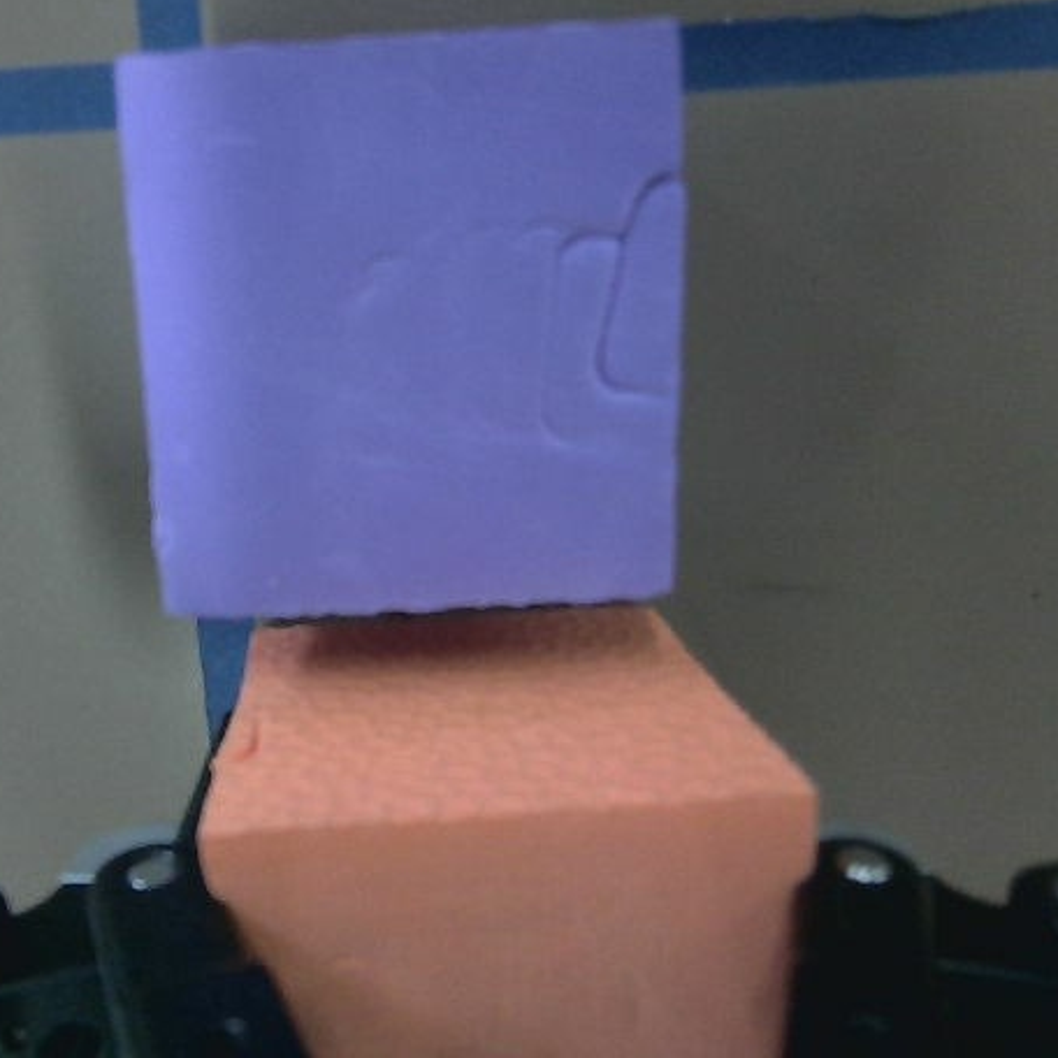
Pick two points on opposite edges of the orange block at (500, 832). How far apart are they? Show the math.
Physical size ≈ 6.1 cm
Opposite edges: (200, 832), (815, 832)
Apparent size = 815 − 200 = 615 px
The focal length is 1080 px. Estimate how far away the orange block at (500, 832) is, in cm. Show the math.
Distance = focal length × physical size / apparent size = 1080 × 6.1 / 615 = 10.7 cm
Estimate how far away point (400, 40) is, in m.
0.108
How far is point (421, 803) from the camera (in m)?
0.108
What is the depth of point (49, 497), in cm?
18.2
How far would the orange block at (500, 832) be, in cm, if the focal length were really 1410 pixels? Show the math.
Distance = focal length × physical size / apparent size = 1410 × 6.1 / 615 = 14.0 cm
